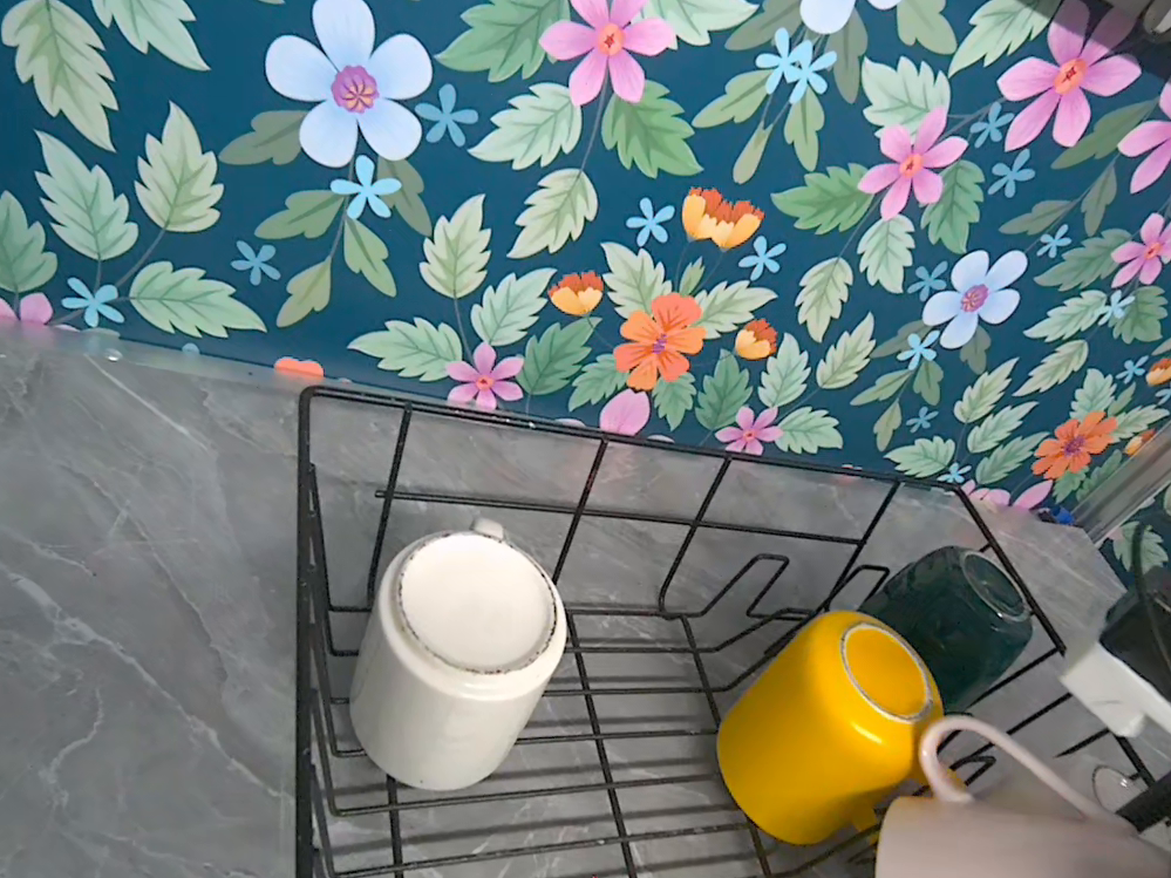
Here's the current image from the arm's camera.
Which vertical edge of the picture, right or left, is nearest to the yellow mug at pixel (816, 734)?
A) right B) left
A) right
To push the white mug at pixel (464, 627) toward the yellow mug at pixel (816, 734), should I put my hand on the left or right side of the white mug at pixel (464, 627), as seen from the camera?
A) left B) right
A) left
